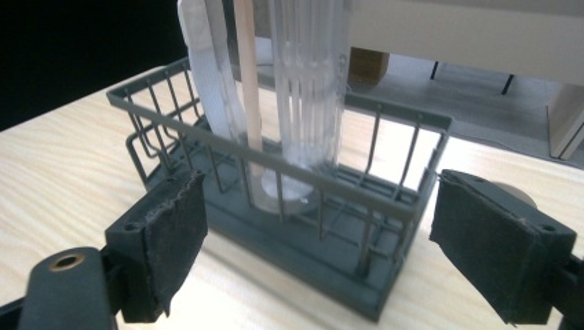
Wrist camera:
Report the depth value at the point at 438,237.
A: 1.7 in
B: 3.7 in
=> B
Report the depth value at the point at 261,288.
A: 14.6 in
B: 2.8 in
C: 8.5 in
D: 4.9 in
=> C
Report the depth value at the point at 342,206.
A: 9.4 in
B: 42.0 in
C: 4.5 in
D: 19.9 in
=> A
Report the depth value at the point at 321,297.
A: 4.0 in
B: 17.0 in
C: 8.2 in
=> C
